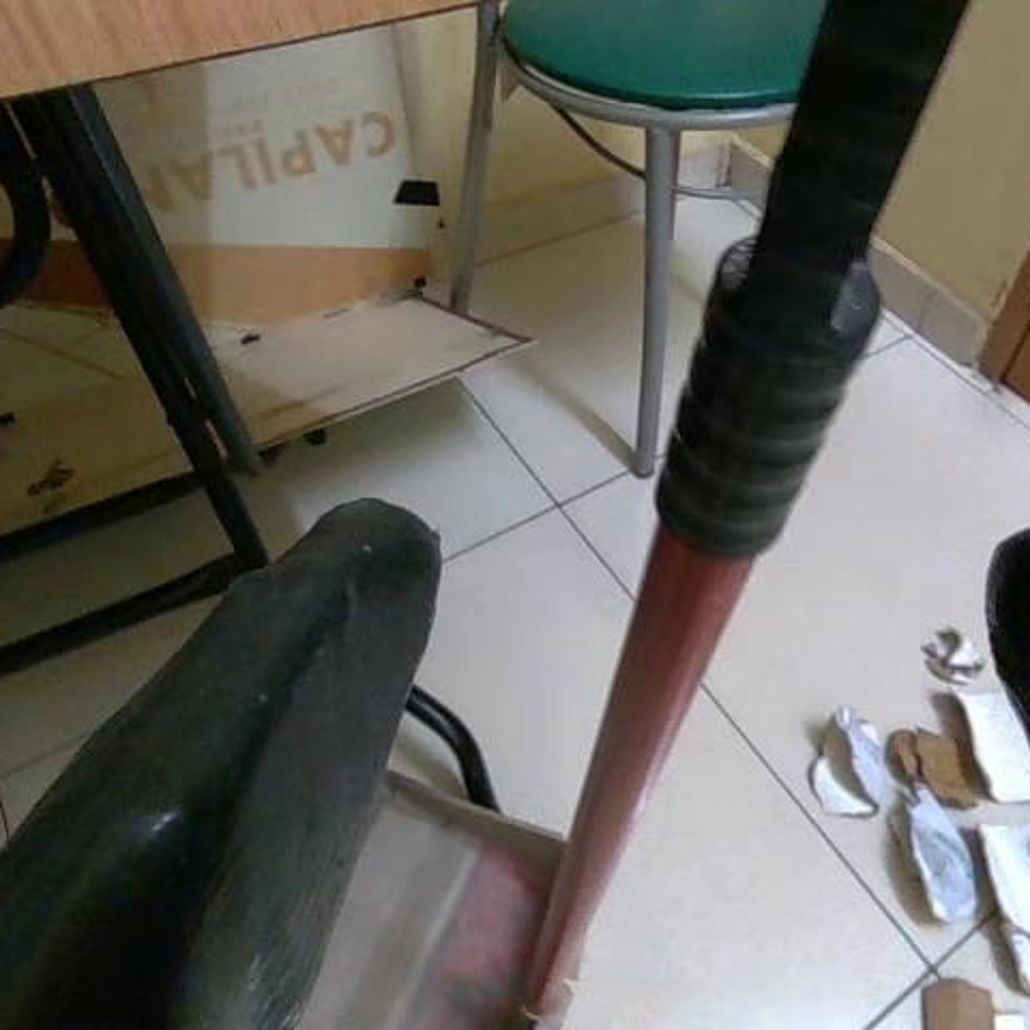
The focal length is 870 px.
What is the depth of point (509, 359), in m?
1.117
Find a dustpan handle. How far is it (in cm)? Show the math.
Position in the image: (790, 312)
Opposite edges: (737, 244), (876, 291)
Span in pixels = √((876 − 737)² + (291 − 244)²) = 147 px
Physical span ≈ 1.7 cm
Depth = focal length × physical span / span in pixels = 870 × 1.7 / 147 = 10.1 cm
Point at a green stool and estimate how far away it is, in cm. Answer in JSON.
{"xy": [606, 76], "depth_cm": 76.0}
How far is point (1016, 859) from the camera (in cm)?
73.4
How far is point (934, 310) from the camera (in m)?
1.170
